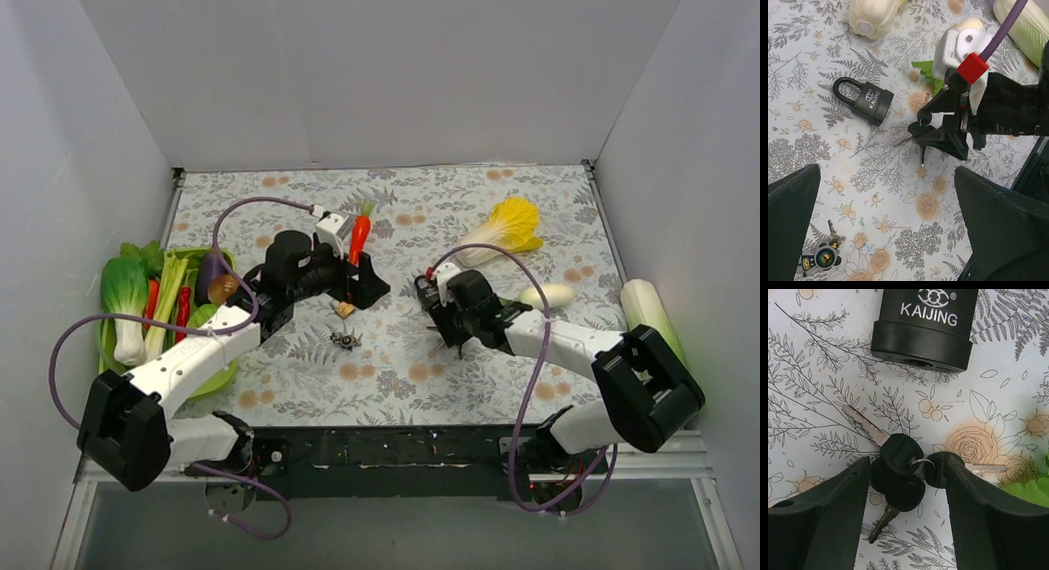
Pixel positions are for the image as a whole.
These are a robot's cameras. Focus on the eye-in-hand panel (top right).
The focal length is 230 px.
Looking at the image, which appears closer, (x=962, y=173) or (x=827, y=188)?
(x=962, y=173)

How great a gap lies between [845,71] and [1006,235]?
0.336 metres

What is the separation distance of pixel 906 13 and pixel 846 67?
0.190 m

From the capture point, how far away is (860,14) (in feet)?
1.110

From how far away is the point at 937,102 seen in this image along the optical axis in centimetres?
34.0

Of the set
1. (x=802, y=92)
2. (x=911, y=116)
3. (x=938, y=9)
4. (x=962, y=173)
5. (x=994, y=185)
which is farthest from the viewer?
(x=938, y=9)

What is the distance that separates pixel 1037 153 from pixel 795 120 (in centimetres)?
48.0

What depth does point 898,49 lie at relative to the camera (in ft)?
1.375

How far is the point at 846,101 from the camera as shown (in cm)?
33.0

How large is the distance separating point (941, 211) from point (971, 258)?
93 mm

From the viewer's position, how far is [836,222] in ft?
0.958

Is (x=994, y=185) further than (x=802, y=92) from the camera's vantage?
No

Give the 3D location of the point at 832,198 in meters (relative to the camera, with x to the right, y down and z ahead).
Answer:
(-0.101, 0.078, 0.298)

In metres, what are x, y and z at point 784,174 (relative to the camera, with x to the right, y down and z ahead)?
(-0.157, 0.044, 0.278)

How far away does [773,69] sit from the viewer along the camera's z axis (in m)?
0.306

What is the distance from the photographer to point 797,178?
0.366 ft

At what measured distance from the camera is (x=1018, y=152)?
0.493m
